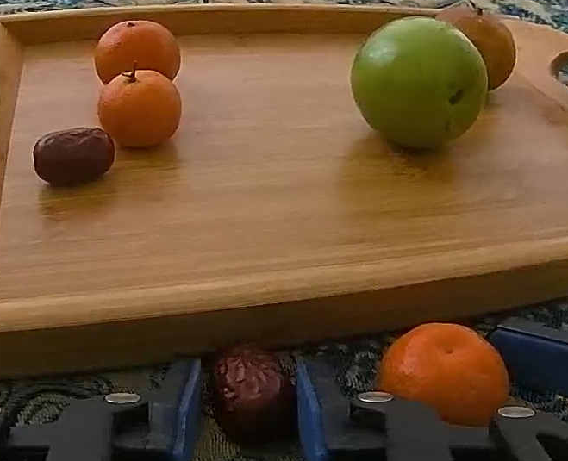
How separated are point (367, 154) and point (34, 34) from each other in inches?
8.17

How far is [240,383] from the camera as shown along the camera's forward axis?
0.153 metres

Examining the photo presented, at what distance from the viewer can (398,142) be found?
272 millimetres

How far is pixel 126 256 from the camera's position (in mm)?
208

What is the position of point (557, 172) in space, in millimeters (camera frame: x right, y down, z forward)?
(128, -26, 282)

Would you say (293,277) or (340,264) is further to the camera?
(340,264)

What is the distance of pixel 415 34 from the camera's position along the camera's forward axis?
256mm

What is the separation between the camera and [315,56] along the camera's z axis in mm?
358

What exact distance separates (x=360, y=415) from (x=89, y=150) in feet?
0.534

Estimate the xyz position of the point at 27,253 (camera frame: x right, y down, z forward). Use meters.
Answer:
(-0.085, 0.008, 0.203)

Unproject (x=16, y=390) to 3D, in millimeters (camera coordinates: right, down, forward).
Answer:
(-72, 44, 161)

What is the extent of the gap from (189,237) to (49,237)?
4.8 cm

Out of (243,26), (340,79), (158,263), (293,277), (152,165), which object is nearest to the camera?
(293,277)

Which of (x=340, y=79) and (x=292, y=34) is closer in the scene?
(x=340, y=79)

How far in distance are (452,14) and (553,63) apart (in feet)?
0.288

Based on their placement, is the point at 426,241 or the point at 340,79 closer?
the point at 426,241

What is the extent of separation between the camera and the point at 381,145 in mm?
283

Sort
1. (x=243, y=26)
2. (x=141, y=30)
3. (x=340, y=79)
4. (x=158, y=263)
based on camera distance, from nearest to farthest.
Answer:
(x=158, y=263) < (x=141, y=30) < (x=340, y=79) < (x=243, y=26)

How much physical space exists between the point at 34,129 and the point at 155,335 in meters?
0.144

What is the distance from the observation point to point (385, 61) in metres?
0.256

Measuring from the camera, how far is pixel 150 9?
0.357 m

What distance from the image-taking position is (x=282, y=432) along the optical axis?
0.156m

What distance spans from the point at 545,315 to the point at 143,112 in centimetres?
16.8
